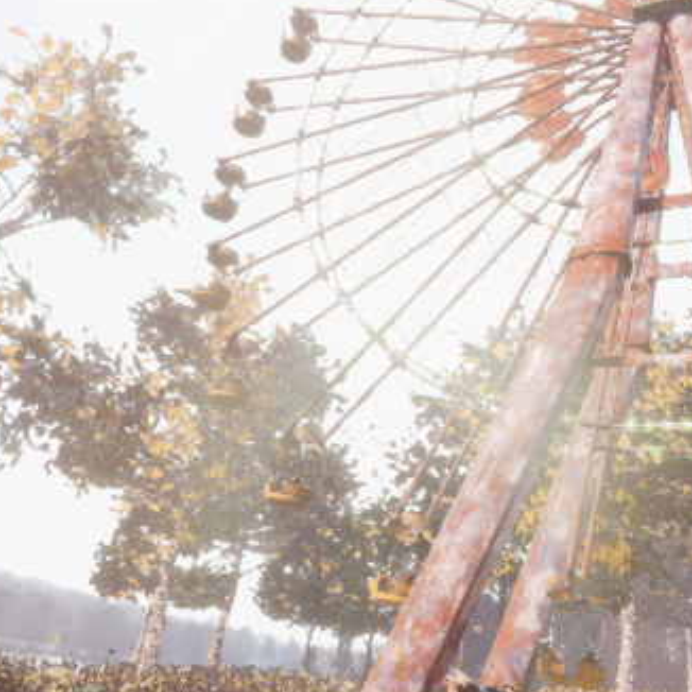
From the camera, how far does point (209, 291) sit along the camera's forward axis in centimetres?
3069

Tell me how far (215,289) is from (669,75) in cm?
2127

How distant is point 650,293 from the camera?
2393 cm

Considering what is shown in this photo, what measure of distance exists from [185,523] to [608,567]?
115 ft

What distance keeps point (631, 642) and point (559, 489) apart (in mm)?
48110

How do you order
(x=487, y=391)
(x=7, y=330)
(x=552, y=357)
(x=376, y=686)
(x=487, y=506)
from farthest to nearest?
(x=487, y=391)
(x=7, y=330)
(x=552, y=357)
(x=487, y=506)
(x=376, y=686)

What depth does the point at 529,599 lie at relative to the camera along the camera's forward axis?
71.8ft

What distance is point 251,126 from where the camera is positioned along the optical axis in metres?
36.4

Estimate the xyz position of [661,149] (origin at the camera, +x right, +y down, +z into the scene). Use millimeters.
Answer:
(12694, -7912, 25831)

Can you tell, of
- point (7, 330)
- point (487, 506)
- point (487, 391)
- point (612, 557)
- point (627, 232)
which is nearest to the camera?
point (487, 506)

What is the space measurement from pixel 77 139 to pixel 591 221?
92.4 feet

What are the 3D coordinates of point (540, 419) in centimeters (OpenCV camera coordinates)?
(509, 186, 1724)

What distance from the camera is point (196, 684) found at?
1924 inches

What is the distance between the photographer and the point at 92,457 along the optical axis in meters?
51.7

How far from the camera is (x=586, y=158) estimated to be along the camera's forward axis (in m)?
26.4

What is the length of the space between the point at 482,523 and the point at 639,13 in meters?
20.1

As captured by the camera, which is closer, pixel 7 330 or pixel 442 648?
pixel 442 648

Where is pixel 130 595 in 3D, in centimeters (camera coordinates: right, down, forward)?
(-1638, 1924, 5546)

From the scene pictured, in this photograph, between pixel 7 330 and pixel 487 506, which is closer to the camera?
pixel 487 506

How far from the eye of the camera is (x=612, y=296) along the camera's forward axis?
62.2 feet

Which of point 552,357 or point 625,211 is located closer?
point 552,357

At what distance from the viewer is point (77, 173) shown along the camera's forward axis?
38777 millimetres

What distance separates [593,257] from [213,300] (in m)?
17.8
